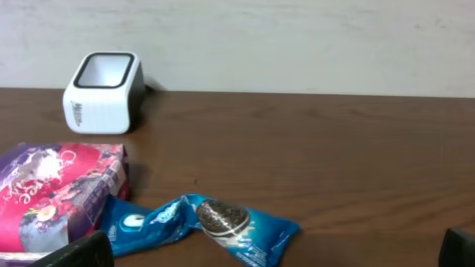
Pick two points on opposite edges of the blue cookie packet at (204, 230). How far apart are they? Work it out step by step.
Actual size ~ 16.3 cm
Edge pixels: (102, 217), (288, 242)
Apparent size = sqrt((288 - 102)**2 + (242 - 217)**2) = 188 px
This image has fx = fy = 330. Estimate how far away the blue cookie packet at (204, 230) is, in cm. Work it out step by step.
Distance = focal length * actual size / apparent size = 330 * 16.3 / 188 = 28.6 cm
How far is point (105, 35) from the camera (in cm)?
54.5
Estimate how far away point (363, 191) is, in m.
0.364
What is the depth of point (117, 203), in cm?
29.5
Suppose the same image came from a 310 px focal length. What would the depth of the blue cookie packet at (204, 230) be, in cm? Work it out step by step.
Distance = focal length * actual size / apparent size = 310 * 16.3 / 188 = 26.9 cm
